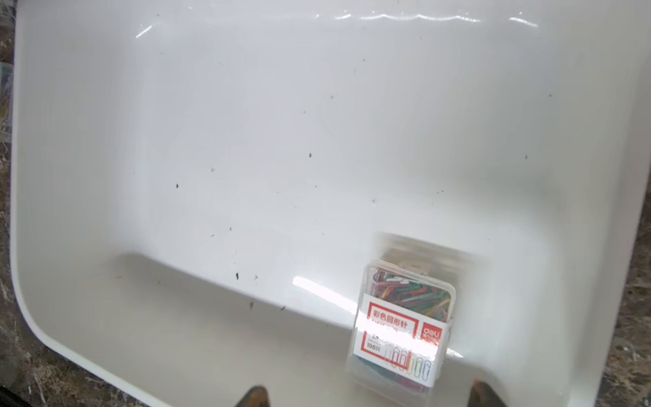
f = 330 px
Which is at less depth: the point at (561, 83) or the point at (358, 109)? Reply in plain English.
Of the point at (561, 83) and the point at (358, 109), nearest the camera position is the point at (561, 83).
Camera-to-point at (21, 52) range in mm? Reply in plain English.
The estimated depth of the point at (21, 52) from the camera is 249 millimetres.
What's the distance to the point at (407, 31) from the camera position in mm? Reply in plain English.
Seen from the camera, the point at (407, 31) lies at a depth of 188 millimetres.
